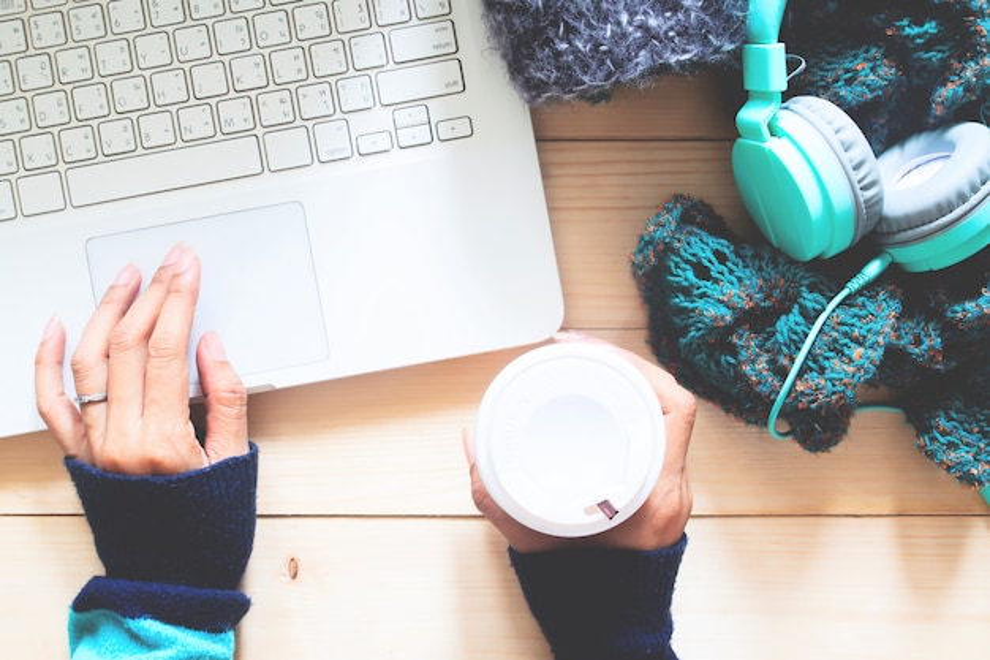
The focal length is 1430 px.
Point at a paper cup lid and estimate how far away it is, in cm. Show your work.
Position in the image: (570, 439)
Edges: (560, 535), (579, 344)
Span in pixels = sqrt((579 - 560)^2 + (535 - 344)^2) = 192 px
True span: about 8.6 cm
Depth = focal length * true span / span in pixels = 1430 * 8.6 / 192 = 64.1 cm
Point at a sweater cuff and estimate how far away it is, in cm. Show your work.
Position in the image: (173, 521)
Edges: (86, 516), (253, 526)
Span in pixels = sqrt((253 - 86)^2 + (526 - 516)^2) = 167 px
True span: about 8.5 cm
Depth = focal length * true span / span in pixels = 1430 * 8.5 / 167 = 72.8 cm
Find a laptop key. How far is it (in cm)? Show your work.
Position in the image: (163, 171)
Edges: (68, 189), (260, 154)
Span in pixels = sqrt((260 - 68)^2 + (189 - 154)^2) = 195 px
True span: about 9.8 cm
Depth = focal length * true span / span in pixels = 1430 * 9.8 / 195 = 71.9 cm
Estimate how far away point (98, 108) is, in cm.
71.8
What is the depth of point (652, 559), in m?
0.706
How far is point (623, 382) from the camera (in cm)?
64.1
